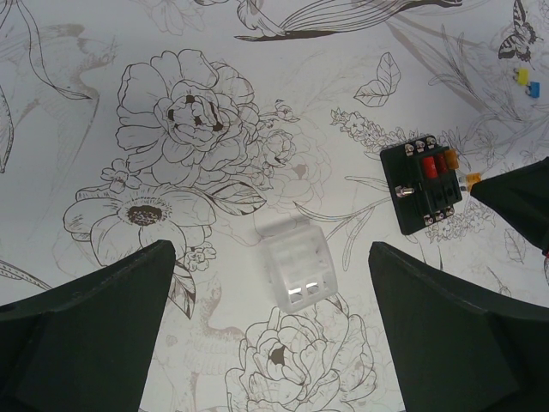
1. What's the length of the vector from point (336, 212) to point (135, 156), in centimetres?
17.0 cm
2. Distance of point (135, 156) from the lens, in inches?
About 9.3 in from the camera.
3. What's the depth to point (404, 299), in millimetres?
Roughly 109 mm from the viewpoint.
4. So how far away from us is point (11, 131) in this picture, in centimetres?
The camera is 21.0 cm from point (11, 131).
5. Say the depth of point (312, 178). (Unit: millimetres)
Maybe 289 mm.
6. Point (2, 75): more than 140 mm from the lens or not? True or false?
True.
